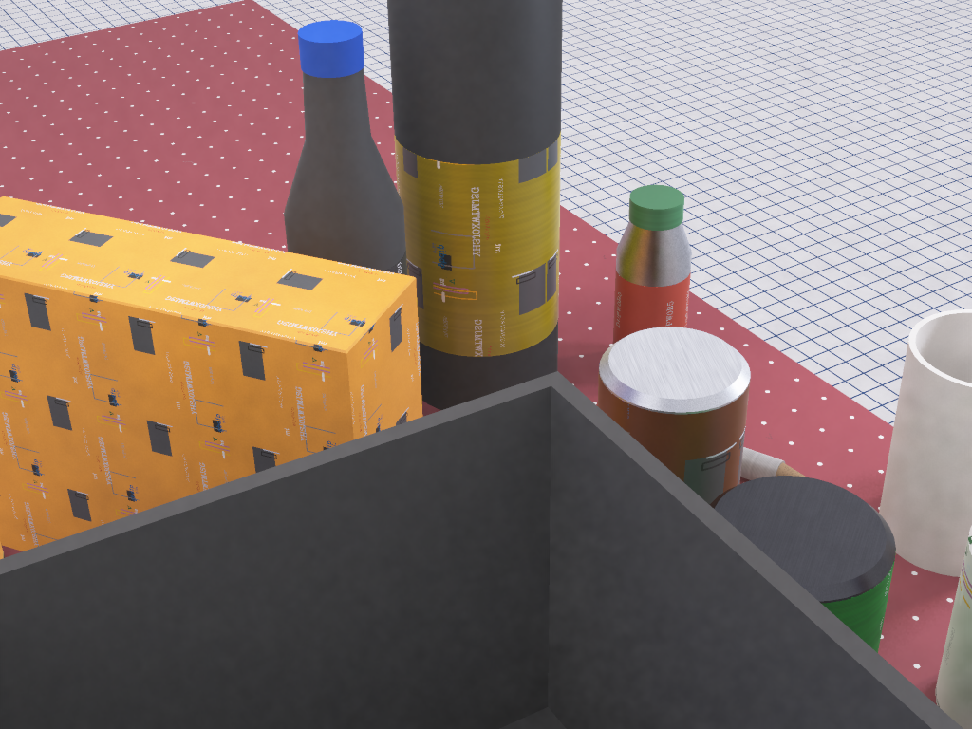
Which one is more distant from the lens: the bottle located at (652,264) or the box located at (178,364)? The bottle is further.
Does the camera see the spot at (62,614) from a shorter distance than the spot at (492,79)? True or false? true
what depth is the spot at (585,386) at 83.3 centimeters, roughly.
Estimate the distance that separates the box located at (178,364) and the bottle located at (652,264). The distance is about 29.4 centimeters.
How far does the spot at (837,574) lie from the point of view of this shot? Around 53.1 centimeters.
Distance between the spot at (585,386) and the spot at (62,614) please Around 42.0 centimeters, point to point.
